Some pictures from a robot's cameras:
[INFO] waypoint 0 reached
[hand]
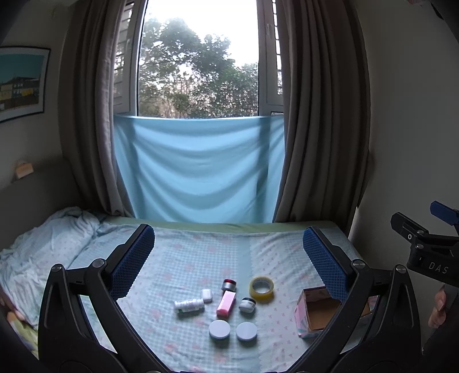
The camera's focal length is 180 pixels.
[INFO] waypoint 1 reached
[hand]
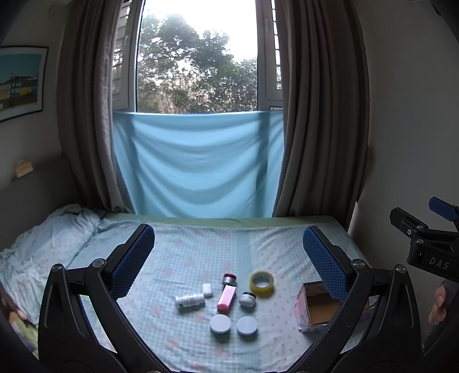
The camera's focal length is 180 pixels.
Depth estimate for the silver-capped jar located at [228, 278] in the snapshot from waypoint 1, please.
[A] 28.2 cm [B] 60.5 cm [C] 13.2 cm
B
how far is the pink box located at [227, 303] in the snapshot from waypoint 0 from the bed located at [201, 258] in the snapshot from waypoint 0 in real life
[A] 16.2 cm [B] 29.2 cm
B
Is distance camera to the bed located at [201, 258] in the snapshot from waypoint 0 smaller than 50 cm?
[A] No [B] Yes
A
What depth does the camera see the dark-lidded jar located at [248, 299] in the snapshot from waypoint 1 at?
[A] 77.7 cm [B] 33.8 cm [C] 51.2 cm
C
